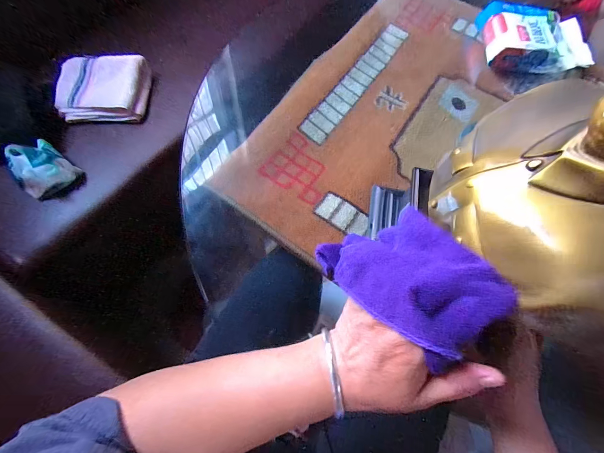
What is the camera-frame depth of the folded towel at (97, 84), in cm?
64.6
